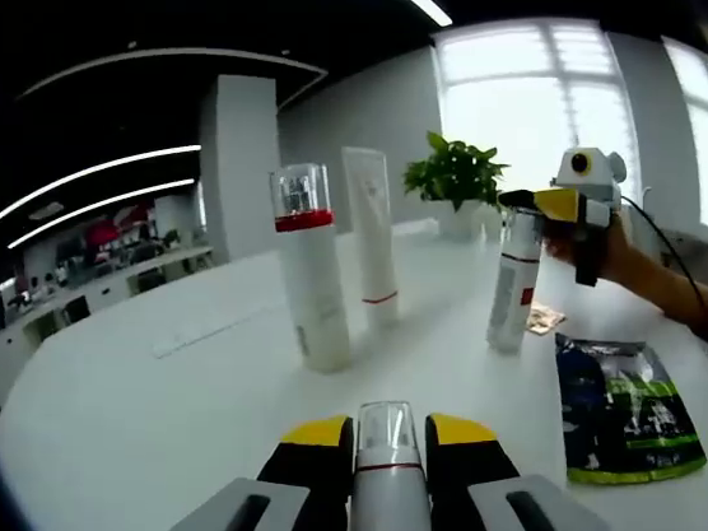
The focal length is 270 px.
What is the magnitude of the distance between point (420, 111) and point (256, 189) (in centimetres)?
185.7

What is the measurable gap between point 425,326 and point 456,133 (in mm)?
2440

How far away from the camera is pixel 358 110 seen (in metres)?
2.806

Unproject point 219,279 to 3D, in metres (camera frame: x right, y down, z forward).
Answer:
(-0.362, 0.029, 0.663)

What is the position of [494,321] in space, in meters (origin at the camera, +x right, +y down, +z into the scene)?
(0.120, 0.046, 0.204)

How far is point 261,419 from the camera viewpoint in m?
0.163

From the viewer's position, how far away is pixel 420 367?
20.7 centimetres

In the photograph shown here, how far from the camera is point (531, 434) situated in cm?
11.1

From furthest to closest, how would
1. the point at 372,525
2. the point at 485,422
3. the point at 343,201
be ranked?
the point at 343,201 > the point at 485,422 > the point at 372,525

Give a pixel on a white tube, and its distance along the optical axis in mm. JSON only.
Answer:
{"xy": [372, 236], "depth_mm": 268}

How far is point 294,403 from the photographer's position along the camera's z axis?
180 millimetres

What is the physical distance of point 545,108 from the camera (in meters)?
1.525

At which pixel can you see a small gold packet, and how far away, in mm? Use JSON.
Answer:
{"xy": [546, 318], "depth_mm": 241}

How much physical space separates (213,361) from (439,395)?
230mm

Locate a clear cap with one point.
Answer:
(386, 428)

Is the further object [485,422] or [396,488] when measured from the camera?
[485,422]

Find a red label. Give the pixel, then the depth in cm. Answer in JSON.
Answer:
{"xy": [527, 297], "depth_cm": 18.5}

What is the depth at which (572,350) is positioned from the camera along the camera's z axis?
0.564 feet

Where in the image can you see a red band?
(304, 220)

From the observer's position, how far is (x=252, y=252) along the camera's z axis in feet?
8.961

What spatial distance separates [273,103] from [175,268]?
101.19 inches

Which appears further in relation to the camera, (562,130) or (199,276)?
(562,130)

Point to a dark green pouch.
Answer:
(620, 408)
